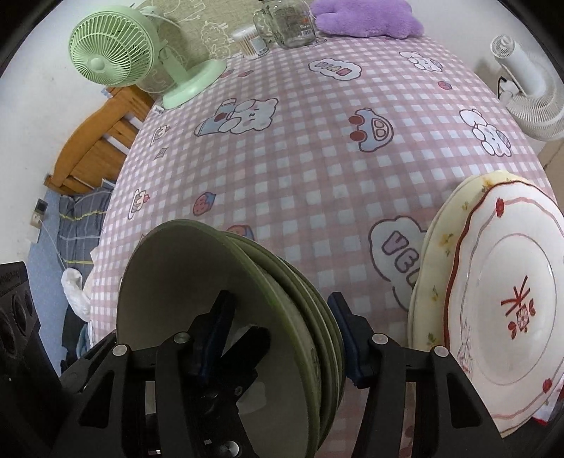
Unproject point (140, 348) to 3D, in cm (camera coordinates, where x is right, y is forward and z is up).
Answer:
(-9.1, 10.7, -6.9)

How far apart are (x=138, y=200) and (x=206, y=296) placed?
25.5 centimetres

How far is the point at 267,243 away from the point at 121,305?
0.127 metres

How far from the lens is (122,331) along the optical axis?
0.102m

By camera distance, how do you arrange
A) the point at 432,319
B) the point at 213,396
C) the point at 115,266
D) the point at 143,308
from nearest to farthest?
the point at 213,396 → the point at 432,319 → the point at 143,308 → the point at 115,266

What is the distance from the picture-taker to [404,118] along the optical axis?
0.181 m

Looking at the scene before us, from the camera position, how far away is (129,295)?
10.5 cm

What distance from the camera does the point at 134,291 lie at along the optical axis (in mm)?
106

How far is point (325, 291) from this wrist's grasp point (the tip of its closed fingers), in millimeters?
45

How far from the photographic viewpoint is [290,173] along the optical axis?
20.3cm

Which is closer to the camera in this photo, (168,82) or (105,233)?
(105,233)

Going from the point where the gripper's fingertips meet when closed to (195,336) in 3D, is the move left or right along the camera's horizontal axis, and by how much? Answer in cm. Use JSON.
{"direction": "left", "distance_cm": 3.6}

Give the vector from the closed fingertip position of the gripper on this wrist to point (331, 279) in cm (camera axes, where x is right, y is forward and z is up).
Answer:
(3.8, 3.2, 0.7)

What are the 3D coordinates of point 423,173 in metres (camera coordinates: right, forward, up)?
(0.129, 0.159, 0.061)

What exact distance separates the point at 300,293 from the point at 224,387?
0.052 m

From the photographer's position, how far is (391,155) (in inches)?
6.87

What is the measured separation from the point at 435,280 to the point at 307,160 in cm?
15.7

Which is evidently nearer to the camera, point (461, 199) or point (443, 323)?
point (443, 323)

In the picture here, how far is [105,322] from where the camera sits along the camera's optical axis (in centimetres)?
23.8

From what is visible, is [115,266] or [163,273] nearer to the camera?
[163,273]

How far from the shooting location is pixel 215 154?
0.250 m

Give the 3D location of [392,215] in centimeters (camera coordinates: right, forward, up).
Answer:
(9.1, 15.9, 2.1)

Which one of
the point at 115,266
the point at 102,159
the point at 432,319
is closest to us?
the point at 432,319

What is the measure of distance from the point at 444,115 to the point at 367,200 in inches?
6.42

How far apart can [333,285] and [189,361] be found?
0.389ft

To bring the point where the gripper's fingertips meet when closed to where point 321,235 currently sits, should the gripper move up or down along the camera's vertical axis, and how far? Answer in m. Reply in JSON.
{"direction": "up", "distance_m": 0.041}

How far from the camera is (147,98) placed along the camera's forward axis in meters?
0.455
